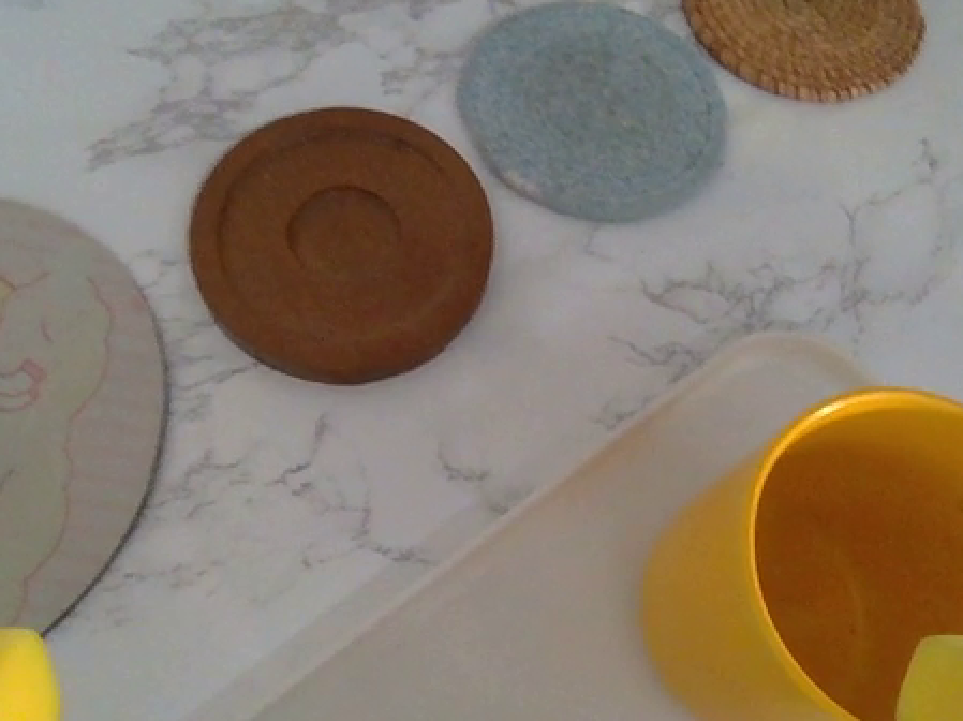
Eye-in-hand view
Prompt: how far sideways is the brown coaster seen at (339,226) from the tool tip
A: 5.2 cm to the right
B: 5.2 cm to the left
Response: B

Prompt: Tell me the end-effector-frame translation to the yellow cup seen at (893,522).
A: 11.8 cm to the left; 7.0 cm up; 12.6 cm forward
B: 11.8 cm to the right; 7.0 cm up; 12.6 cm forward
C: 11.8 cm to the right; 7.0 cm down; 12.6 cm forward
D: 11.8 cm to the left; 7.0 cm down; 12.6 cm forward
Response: C

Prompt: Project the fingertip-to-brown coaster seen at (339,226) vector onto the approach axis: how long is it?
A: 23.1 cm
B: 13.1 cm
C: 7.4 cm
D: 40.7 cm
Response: A

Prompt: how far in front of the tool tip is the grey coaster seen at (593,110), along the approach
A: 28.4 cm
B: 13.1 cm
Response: A

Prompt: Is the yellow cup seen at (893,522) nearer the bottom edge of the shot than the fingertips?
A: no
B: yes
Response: A

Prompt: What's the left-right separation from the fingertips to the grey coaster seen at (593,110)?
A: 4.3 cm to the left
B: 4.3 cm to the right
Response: B

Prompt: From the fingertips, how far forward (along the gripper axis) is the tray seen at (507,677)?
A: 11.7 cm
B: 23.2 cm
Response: A

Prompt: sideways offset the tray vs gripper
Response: 0.9 cm to the right

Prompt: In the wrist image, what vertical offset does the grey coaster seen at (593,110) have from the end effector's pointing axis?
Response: 1.4 cm up

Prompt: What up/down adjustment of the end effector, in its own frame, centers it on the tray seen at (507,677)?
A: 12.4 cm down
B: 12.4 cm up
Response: A

